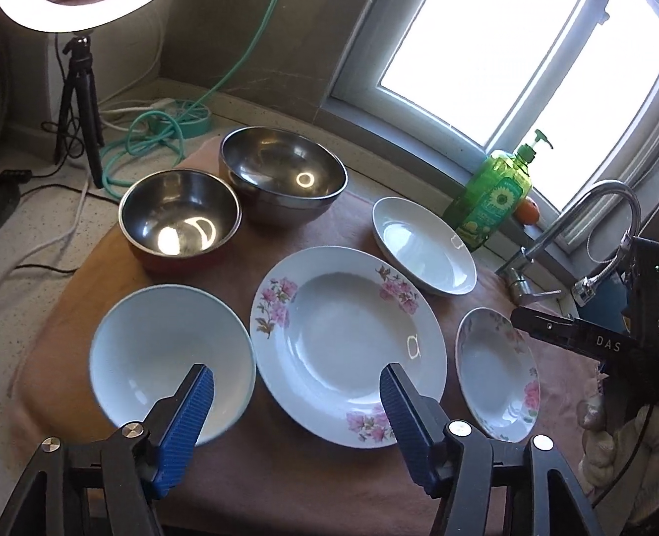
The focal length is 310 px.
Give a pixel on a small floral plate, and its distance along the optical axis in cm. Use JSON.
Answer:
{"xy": [493, 371], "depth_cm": 34.5}

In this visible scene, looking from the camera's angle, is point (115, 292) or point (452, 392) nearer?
point (115, 292)

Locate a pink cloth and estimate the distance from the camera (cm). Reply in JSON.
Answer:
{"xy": [284, 475], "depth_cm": 19.2}

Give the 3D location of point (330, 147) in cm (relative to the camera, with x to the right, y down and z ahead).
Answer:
(0.6, -23.1, 55.4)

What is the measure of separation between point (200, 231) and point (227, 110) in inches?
14.91

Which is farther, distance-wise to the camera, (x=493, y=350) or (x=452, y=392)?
(x=493, y=350)

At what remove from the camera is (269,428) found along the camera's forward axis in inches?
8.32

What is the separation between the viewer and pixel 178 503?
0.498 feet

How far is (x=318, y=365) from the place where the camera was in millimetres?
256

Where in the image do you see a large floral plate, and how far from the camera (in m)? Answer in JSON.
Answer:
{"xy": [334, 326], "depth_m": 0.289}

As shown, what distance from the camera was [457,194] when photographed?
0.577m

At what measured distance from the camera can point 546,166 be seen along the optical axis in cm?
63.9

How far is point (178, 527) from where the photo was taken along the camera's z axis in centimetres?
14.4

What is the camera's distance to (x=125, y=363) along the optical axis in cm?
16.3

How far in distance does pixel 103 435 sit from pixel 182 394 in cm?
15.9

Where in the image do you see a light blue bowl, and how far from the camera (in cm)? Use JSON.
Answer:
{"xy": [155, 341], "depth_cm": 18.7}

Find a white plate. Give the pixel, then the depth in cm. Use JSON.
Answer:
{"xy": [423, 247], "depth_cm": 44.4}

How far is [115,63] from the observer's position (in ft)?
1.109

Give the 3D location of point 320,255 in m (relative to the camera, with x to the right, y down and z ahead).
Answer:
(-0.009, -0.012, 0.310)

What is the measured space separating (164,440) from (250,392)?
114 mm

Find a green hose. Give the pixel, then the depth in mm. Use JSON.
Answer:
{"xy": [155, 128], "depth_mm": 420}

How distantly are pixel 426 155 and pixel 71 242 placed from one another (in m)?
0.626

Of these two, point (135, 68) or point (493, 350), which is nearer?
point (493, 350)
